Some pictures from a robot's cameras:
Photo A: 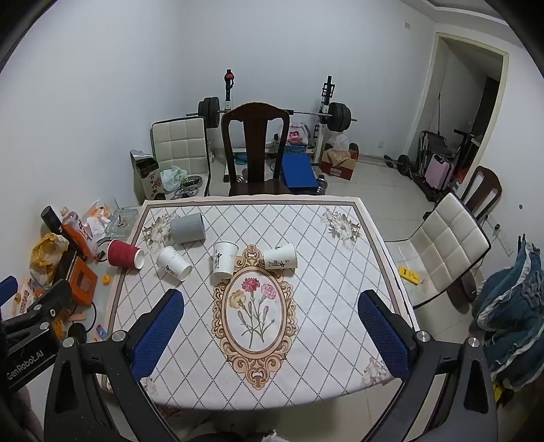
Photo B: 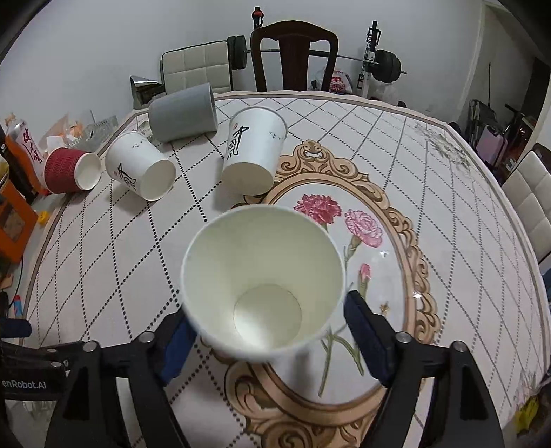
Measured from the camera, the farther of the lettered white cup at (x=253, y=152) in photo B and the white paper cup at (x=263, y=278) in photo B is the lettered white cup.
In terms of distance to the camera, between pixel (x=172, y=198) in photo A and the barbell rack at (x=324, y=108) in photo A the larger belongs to the barbell rack at (x=324, y=108) in photo A.
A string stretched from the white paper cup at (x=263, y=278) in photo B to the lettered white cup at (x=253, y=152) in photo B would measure 5 inches.
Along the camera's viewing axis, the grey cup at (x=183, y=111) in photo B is 11 inches out.
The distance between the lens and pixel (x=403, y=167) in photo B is 11 inches.
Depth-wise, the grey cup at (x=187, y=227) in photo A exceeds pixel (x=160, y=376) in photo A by 9 inches.
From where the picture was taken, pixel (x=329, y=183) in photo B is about 10 inches away.
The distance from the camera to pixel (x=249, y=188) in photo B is 9 inches.
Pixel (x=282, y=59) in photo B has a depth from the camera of 32 inches.
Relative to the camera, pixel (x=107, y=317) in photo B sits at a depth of 6 inches.
